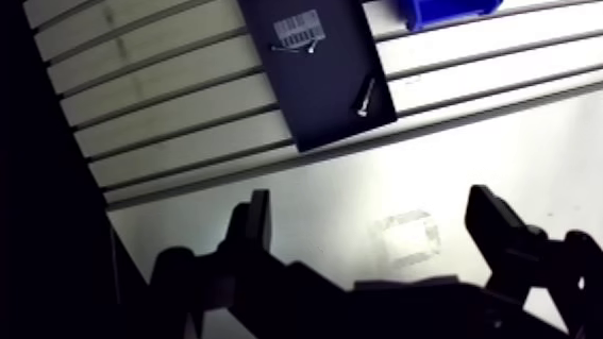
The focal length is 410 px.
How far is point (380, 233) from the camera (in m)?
0.56
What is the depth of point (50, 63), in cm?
47.7
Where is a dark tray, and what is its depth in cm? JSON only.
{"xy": [300, 2], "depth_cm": 43.9}
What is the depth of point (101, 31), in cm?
45.5
